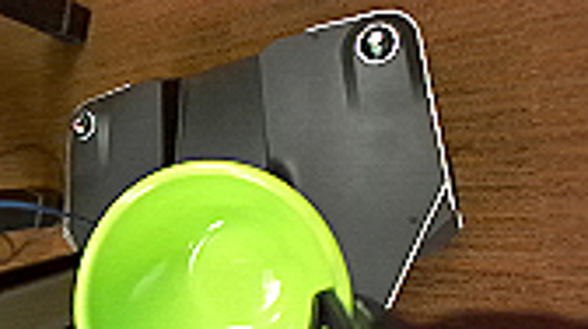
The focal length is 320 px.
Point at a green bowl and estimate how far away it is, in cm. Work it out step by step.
Location: (211, 253)
Opposite edges: (85, 245), (337, 245)
Apparent span = 337 − 85 = 252 px
Physical span ≈ 12.1 cm
Depth = focal length × physical span ÷ apparent span = 320 × 12.1 ÷ 252 = 15.4 cm
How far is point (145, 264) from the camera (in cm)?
16.1
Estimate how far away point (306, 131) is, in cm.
44.5
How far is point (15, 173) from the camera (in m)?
0.994
